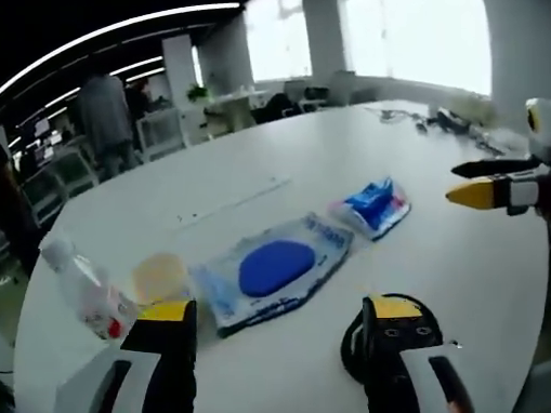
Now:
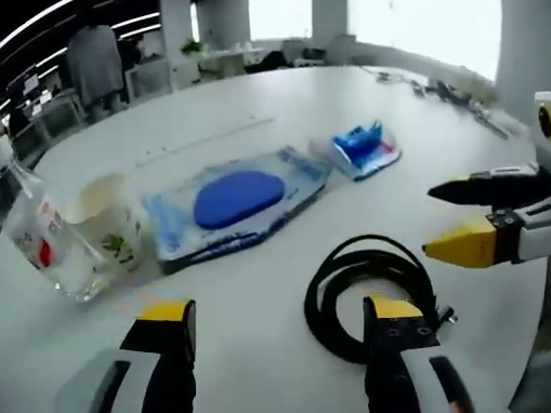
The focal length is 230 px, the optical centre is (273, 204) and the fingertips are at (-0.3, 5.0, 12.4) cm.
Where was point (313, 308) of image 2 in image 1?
[348, 354]
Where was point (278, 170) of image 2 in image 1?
[306, 238]
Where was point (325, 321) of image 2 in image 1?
[357, 362]
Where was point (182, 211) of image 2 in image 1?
[229, 281]
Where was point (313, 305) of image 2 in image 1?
[348, 351]
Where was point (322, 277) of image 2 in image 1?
[354, 327]
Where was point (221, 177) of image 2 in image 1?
[259, 248]
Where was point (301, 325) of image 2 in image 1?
[339, 370]
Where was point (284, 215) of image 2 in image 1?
[318, 281]
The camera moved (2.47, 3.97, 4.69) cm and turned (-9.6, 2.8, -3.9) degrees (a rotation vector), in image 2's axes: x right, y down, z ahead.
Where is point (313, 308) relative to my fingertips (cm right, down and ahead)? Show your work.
In image 1: (348, 354)
Lens distortion: too large to triangulate
Estimated depth: about 16.0 cm
Right of the camera: about 3.0 cm
Down from the camera: about 8.0 cm
Offset = (right, down, depth) - fingertips = (3.0, 8.0, 16.0) - (-0.3, 5.0, 12.4) = (3.3, 3.0, 3.6) cm
Between the fingers? no
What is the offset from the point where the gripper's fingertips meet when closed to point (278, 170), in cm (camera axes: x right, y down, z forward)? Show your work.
In image 1: (306, 238)
Lens distortion: small
Corrected for the turn = (306, 238) rotated by (9.6, -2.8, 3.9) degrees = (293, 201)
Shift in y = 201 - 170 = 31 px
Pixels from centre = 201 - 204 = -3 px
Depth = (focal length * move down - pixels from centre * move ahead) / shift = (230 * 3.97 - (-3) * 4.69) / 31 = (913.1 - (-14.07)) / 31 = 927.17 / 31 = 29.9 cm
Right of the camera = (x - centre x) * depth / focal length = (278 - 273) * 29.9 / 230 = 0.7 cm
Down from the camera = (y - centre y) * depth / focal length = (170 - 204) * 29.9 / 230 = -4.4 cm
Offset = (right, down, depth) - fingertips = (0.7, -4.4, 29.9) - (-0.3, 5.0, 12.4) = (1.0, -9.4, 17.5) cm
Between the fingers? no
